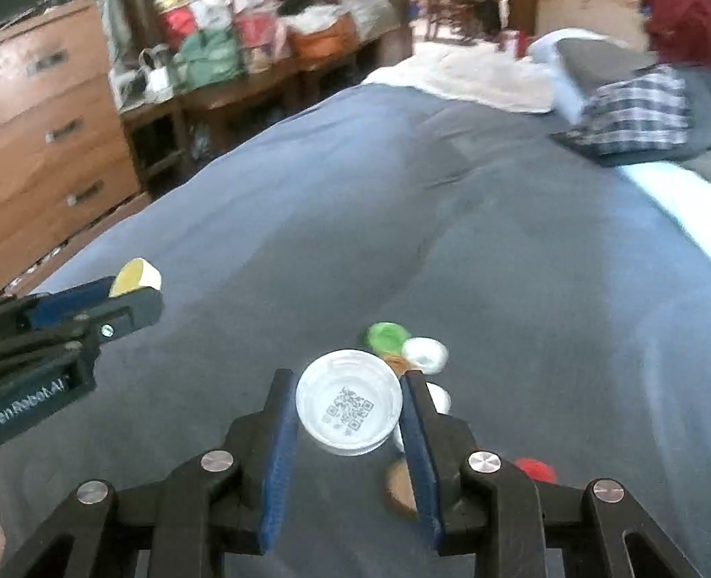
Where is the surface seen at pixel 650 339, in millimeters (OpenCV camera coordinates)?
(295, 53, 341)

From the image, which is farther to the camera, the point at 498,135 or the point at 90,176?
the point at 90,176

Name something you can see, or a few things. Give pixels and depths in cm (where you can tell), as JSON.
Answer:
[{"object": "wooden dresser", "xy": [11, 123], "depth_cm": 66.4}, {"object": "white cap", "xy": [349, 403]}, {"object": "cluttered side table", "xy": [258, 85], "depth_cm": 127.0}, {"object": "bedspread", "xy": [487, 246], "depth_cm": 44.2}, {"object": "yellow cap", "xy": [135, 273]}]

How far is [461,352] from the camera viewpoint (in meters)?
0.340

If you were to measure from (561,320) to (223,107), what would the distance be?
3.881 feet

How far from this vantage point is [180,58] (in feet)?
3.792

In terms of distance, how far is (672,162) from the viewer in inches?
21.09

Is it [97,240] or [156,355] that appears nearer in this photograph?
[156,355]

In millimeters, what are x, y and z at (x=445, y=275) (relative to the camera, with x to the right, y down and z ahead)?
(89, -13, 407)

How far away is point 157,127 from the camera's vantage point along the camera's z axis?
114.6 cm

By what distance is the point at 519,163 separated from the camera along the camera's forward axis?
58.9cm

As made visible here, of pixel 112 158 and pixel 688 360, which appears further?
pixel 112 158

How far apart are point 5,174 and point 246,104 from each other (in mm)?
800

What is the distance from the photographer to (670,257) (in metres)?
0.435

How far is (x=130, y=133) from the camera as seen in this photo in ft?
3.375

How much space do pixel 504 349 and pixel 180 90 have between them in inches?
49.58

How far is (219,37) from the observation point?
3.928 feet

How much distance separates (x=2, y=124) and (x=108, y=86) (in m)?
0.312
